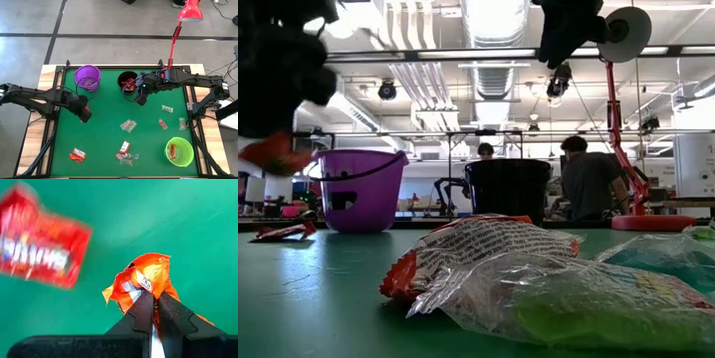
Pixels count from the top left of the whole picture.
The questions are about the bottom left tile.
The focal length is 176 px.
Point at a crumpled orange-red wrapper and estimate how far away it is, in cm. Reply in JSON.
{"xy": [156, 273], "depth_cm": 10.2}
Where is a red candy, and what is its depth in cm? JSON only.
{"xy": [29, 244], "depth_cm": 14.3}
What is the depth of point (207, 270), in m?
0.226
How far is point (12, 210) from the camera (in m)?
0.135
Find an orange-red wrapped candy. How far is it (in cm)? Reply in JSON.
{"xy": [146, 279], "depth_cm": 10.1}
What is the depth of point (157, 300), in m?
0.093
